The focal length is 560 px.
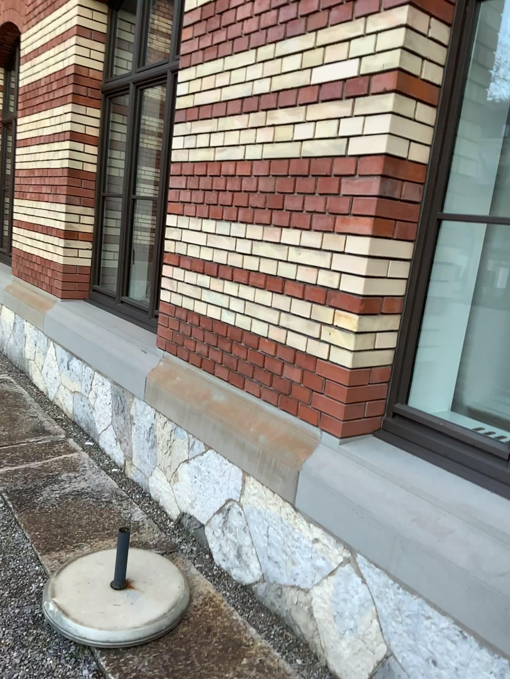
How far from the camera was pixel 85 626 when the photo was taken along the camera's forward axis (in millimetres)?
2098

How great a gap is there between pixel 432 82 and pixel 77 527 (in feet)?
8.31

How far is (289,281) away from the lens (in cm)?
238

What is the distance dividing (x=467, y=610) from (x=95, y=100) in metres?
4.37

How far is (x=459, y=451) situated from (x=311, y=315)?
759 mm

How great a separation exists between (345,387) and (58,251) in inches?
132

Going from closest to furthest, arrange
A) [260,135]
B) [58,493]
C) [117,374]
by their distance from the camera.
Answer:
1. [260,135]
2. [58,493]
3. [117,374]

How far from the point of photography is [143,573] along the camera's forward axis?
2.43 meters

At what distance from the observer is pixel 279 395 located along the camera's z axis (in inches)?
97.0

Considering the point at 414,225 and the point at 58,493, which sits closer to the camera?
the point at 414,225

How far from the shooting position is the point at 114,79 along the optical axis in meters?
4.39

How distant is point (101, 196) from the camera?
15.5ft

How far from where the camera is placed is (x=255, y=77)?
2529mm

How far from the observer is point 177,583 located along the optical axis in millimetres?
2375

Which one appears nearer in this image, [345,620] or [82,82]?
[345,620]

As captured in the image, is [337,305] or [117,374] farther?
[117,374]

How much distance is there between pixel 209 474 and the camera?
2770mm

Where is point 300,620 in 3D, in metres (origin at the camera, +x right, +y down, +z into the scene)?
(0.18, 1.16, 2.25)

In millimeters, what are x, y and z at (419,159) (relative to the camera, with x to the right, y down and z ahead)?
(598, -625, 2029)

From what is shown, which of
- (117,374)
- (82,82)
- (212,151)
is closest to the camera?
(212,151)

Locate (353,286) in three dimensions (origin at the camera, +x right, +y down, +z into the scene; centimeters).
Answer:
(38, -17, 214)

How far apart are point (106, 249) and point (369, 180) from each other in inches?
128

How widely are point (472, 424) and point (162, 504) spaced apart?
1.80 metres
